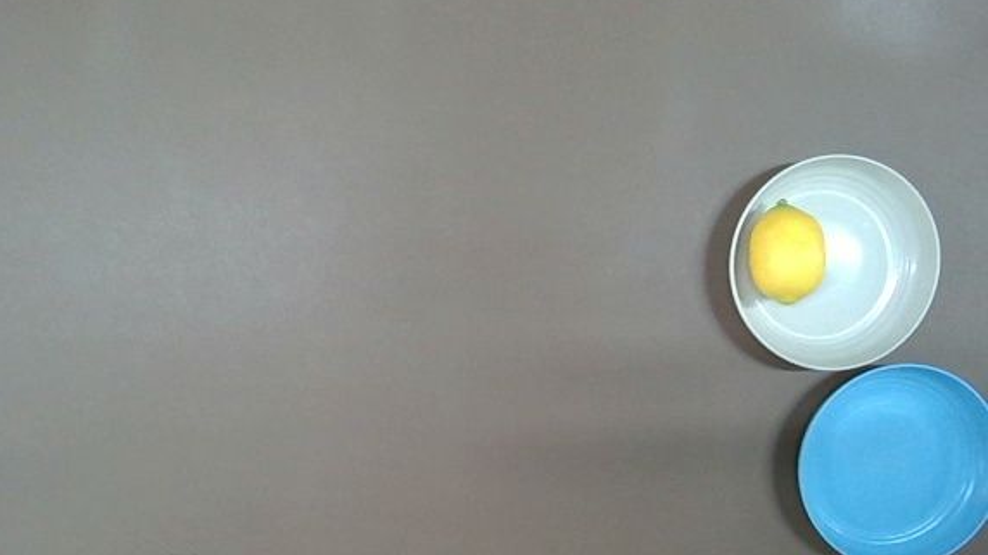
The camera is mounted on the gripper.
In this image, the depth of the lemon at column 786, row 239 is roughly 0.574 m.
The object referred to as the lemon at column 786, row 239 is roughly 0.087 m long.
